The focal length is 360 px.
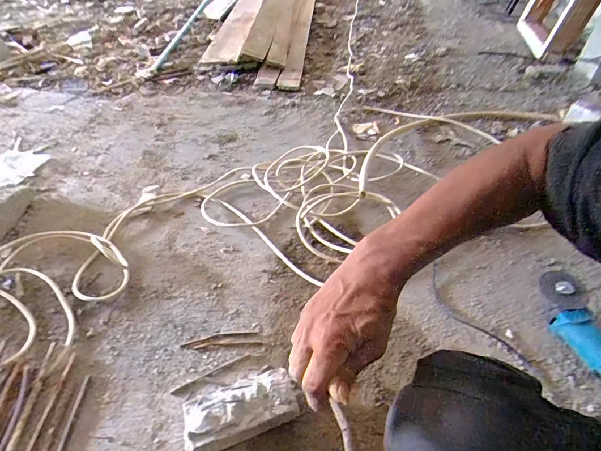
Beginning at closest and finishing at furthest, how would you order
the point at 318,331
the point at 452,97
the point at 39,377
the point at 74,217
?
1. the point at 318,331
2. the point at 39,377
3. the point at 74,217
4. the point at 452,97

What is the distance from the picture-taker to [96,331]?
2.500 ft

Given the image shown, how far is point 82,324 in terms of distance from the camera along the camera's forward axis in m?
0.770

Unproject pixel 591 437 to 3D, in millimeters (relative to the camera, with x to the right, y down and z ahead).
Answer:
(258, 188, 315)

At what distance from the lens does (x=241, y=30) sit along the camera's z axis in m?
1.964

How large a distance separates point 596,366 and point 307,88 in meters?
1.408

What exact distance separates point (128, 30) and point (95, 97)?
3.447ft

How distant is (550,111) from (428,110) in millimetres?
480

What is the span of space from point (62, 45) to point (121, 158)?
138.2 cm

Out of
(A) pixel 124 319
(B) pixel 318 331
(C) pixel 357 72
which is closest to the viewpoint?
(B) pixel 318 331

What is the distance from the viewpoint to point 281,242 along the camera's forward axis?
930mm

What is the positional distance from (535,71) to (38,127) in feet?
7.027

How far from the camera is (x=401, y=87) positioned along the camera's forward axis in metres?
1.591

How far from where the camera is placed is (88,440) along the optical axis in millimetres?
618

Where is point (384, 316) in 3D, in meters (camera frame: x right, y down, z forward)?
(0.073, 0.079, 0.313)

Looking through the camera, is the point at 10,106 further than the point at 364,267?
Yes

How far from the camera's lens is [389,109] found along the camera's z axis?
1443mm

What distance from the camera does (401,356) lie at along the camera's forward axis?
0.716m

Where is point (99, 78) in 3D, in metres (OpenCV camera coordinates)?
(-0.954, -0.698, 1.733)

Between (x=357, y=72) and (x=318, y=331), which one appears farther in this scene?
(x=357, y=72)

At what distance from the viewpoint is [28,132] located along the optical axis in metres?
1.358

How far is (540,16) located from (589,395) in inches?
86.20

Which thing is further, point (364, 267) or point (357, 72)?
point (357, 72)
